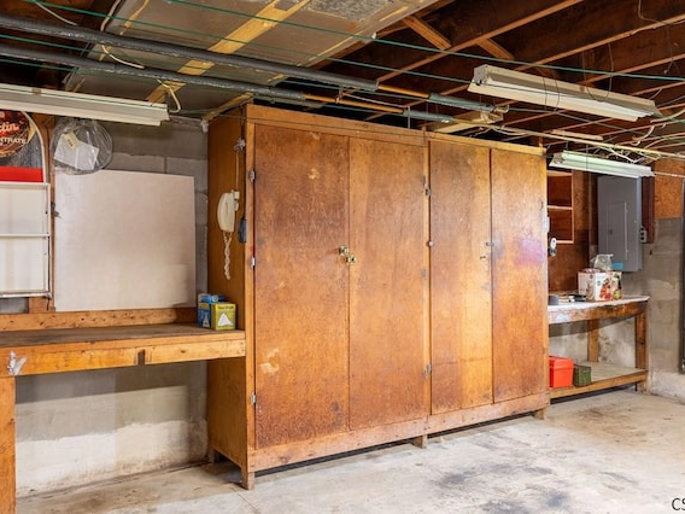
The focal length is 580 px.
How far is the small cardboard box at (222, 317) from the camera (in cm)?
332.4
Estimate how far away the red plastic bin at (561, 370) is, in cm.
508.2
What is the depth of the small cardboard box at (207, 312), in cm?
343.4
